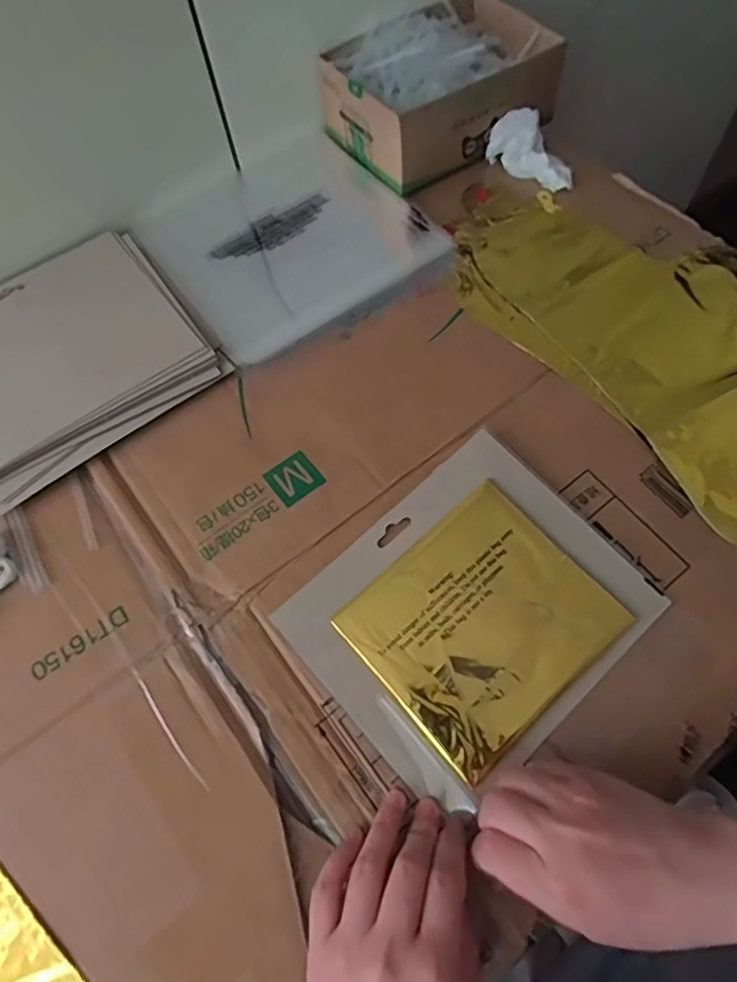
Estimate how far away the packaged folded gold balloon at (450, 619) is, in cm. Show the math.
Edge pixels: (587, 522), (371, 743)
True span ~ 19.3 cm
Apparent span = sqrt((587 - 371)**2 + (743 - 522)**2) = 309 px
Focal length ~ 590 px
Depth = focal length * true span / apparent span = 590 * 19.3 / 309 = 36.9 cm
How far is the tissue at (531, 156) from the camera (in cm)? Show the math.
Edge pixels: (508, 111), (553, 193)
True span ~ 8.3 cm
Apparent span = sqrt((553 - 508)**2 + (193 - 111)**2) = 94 px
Depth = focal length * true span / apparent span = 590 * 8.3 / 94 = 52.1 cm
